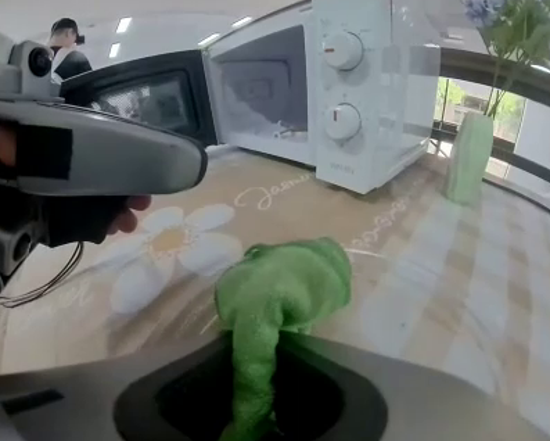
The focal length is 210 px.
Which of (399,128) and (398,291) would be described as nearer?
(398,291)

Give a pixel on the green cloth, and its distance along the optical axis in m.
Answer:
(277,293), 0.096 m

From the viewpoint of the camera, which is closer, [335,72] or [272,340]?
[272,340]

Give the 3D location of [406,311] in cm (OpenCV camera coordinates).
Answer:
(10.0, 6.7, 13.8)

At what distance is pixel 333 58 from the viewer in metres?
0.18

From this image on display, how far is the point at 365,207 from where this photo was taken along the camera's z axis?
0.26m

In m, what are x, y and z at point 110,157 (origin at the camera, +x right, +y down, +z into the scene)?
(-0.061, -0.024, 0.063)

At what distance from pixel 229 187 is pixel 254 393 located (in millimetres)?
292

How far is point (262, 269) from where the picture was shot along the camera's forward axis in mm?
104

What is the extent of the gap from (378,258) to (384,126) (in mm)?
146

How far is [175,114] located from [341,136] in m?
0.40

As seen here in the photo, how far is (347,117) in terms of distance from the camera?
21.1cm

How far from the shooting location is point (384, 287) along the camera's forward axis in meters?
0.16

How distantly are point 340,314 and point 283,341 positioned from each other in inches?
2.88

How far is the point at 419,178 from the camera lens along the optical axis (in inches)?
12.98

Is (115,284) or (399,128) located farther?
(399,128)

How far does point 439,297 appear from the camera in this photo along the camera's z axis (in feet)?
0.47

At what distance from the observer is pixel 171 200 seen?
1.012ft
